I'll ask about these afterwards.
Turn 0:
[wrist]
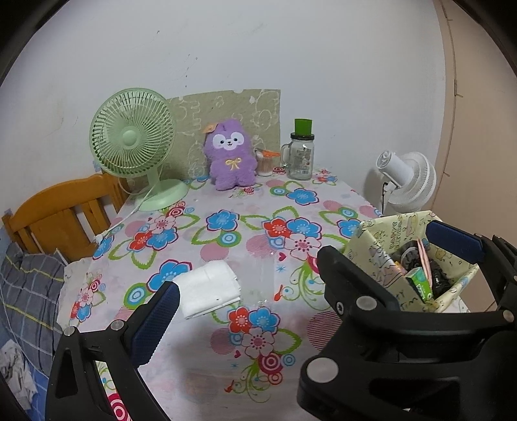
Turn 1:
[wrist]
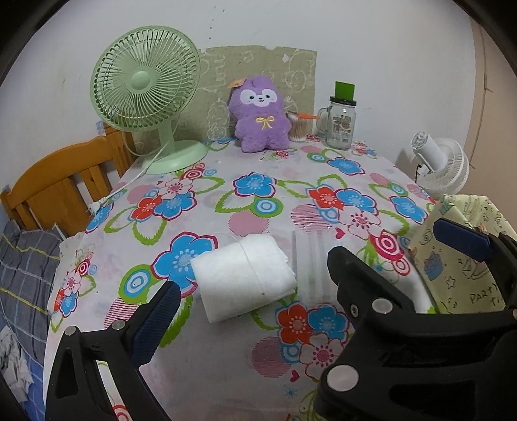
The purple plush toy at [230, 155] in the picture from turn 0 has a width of 145 mm.
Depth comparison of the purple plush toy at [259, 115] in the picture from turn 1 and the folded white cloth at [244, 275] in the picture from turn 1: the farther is the purple plush toy.
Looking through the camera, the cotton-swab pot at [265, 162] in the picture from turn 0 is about 605 mm away.
